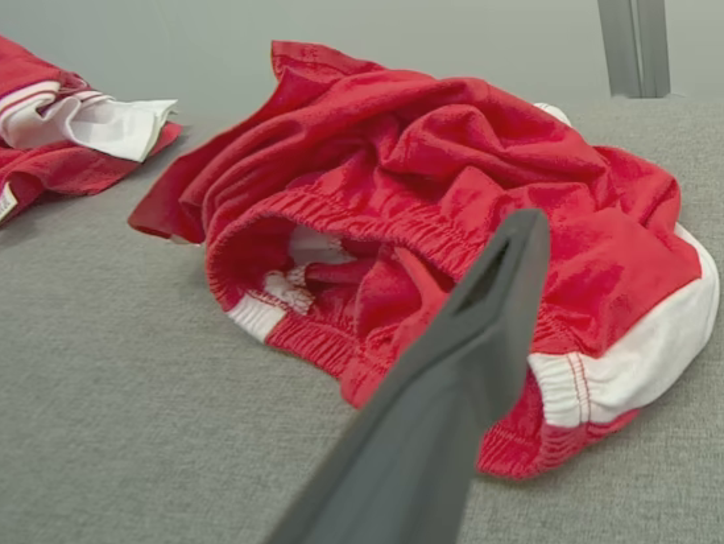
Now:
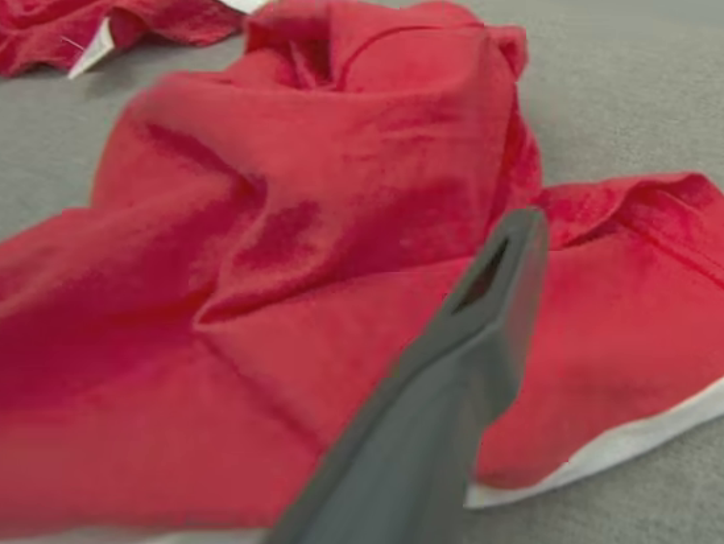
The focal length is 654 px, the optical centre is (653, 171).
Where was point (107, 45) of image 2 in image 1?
[11, 203]
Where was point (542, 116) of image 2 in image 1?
hidden
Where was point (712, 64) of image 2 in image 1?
hidden
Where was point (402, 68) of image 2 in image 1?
[262, 144]
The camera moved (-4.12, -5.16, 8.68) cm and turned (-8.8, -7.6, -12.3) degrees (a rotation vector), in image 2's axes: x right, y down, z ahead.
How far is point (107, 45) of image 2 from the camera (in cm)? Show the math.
Same point in image 1: (11, 203)
Lens distortion: too large to triangulate
Depth ≈ 30.5 cm
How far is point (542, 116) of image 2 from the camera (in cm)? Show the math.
Same point in image 1: hidden, so can't triangulate
Depth ≈ 29.9 cm
